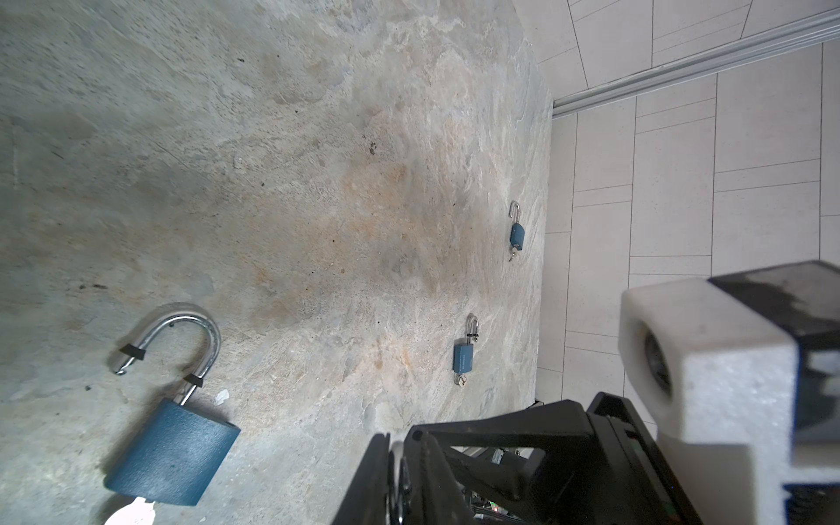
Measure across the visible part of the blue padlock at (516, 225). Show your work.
Real size ≈ 9.0 cm
Endpoints: (516, 201), (517, 251)
Apparent size = √((517 − 516)² + (251 − 201)²) = 50 px
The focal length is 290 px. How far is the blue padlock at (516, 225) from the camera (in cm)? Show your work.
Depth = focal length × real size / apparent size = 290 × 9.0 / 50 = 52.2 cm
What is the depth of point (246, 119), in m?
0.19
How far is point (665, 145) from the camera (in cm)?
65.7
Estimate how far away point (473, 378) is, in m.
0.45
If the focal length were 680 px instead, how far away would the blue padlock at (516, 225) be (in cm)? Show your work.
Depth = focal length × real size / apparent size = 680 × 9.0 / 50 = 122.4 cm
